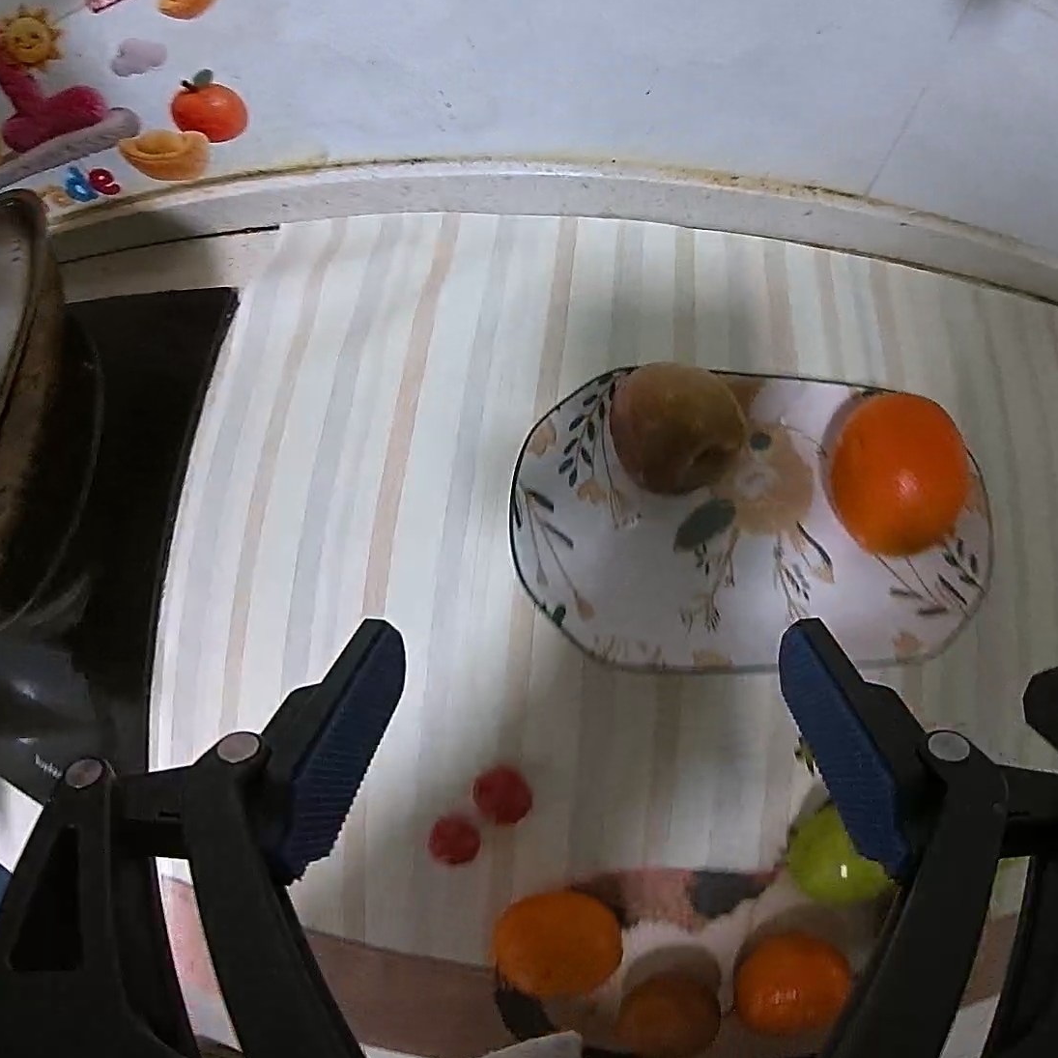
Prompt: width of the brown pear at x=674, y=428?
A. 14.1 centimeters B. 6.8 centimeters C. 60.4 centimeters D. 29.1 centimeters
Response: B

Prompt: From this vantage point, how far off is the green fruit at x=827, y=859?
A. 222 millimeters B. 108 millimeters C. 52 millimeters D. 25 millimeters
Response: A

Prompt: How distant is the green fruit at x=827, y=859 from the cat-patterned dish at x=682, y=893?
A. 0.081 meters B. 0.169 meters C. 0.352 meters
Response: A

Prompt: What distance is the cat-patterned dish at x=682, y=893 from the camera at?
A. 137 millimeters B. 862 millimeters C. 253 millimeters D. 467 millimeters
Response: C

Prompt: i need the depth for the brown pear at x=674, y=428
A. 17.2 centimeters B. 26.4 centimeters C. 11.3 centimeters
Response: B

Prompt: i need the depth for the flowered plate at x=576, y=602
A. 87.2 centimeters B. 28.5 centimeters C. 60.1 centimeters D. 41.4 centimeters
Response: B

